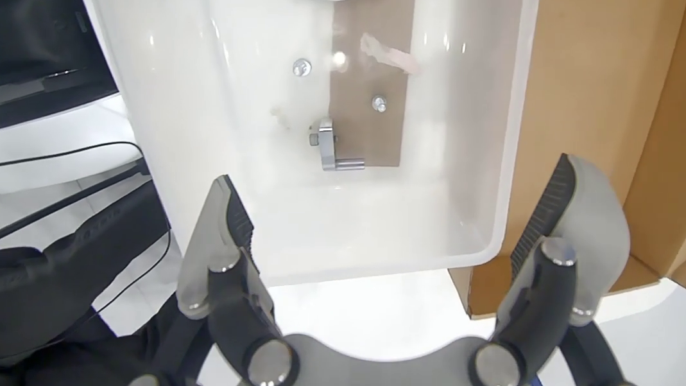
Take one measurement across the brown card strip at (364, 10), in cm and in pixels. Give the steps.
Actual span ~ 5.7 cm
Opposite edges: (334, 10), (413, 12)
Apparent span = sqrt((413 - 334)**2 + (12 - 10)**2) = 79 px
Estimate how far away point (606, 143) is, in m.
0.294
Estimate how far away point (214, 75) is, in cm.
22.4
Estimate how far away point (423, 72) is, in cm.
24.6
